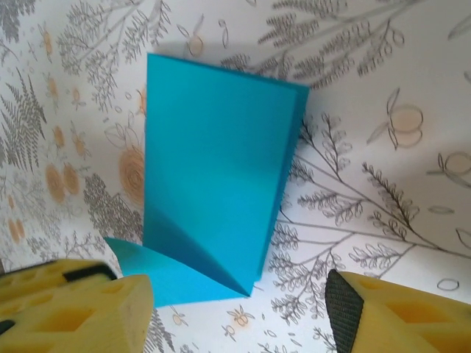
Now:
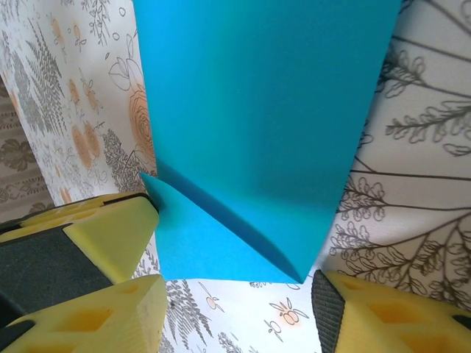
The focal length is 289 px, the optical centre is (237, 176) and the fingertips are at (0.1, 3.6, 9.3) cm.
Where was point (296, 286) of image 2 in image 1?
[244, 297]
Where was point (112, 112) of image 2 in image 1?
[101, 161]
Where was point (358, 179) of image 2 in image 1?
[284, 226]
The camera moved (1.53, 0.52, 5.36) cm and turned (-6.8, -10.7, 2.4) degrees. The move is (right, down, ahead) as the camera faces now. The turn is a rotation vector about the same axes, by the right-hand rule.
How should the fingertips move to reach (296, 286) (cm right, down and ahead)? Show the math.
Match in image 1: (244, 297)
Lens distortion: small
With the camera's turn undone = (244, 297) rotated by (6.8, 10.7, -2.4) degrees = (302, 259)
Shift in y = 259 - 286 = -27 px
Pixels from centre = 259 - 176 = 83 px
Depth = (focal length × move down - pixels from centre × move ahead) / shift = (289 × 0.52 - 83 × 5.36) / (-27) = (150.28 - 444.88) / (-27) = -294.6 / (-27) = 10.9 cm
Right of the camera = (x - centre x) × depth / focal length = (296 - 237) × 10.9 / 289 = 2.2 cm
Down from the camera = (y - centre y) × depth / focal length = (286 - 176) × 10.9 / 289 = 4.1 cm
From the fingertips = (right, down, depth) - fingertips = (2.2, 4.1, 10.9) - (0.1, 3.6, 9.3) = (2.1, 0.5, 1.6) cm
Would the fingertips close on that exact spot? maybe
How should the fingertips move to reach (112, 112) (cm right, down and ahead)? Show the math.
Match in image 1: (101, 161)
Lens distortion: small
With the camera's turn undone = (101, 161) rotated by (6.8, 10.7, -2.4) degrees = (160, 133)
Shift in x = 160 - 112 = 48 px
Pixels from centre = 160 - 237 = -77 px
Depth = (focal length × move right - pixels from centre × move ahead) / shift = (289 × 1.53 - (-77) × 5.36) / 48 = (442.17 - (-412.72)) / 48 = 854.89 / 48 = 17.8 cm
Right of the camera = (x - centre x) × depth / focal length = (112 - 237) × 17.8 / 289 = -7.7 cm
Down from the camera = (y - centre y) × depth / focal length = (112 - 176) × 17.8 / 289 = -3.9 cm
From the fingertips = (right, down, depth) - fingertips = (-7.7, -3.9, 17.8) - (0.1, 3.6, 9.3) = (-7.8, -7.5, 8.5) cm
Would the fingertips close on that exact spot? no
